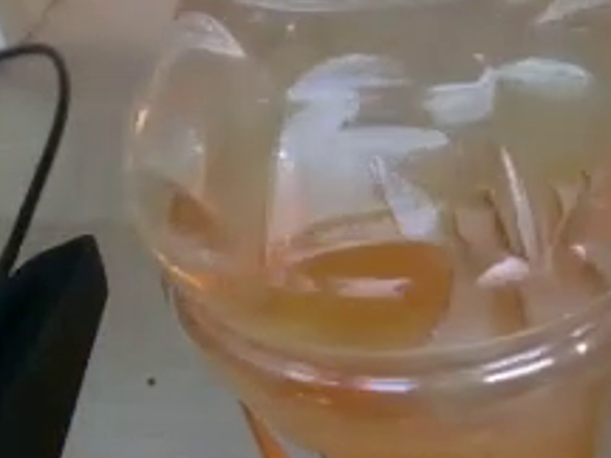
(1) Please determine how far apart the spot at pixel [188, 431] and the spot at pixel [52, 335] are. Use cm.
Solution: Straight line: 18.9 cm.
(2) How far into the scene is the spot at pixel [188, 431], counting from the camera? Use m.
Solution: The depth is 0.287 m.
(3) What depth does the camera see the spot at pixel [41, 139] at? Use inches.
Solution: Looks like 15.7 in.
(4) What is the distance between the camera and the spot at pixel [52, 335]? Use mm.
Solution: Roughly 105 mm from the viewpoint.
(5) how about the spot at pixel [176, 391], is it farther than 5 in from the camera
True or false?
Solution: true
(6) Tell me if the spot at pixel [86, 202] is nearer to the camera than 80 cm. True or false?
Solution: true
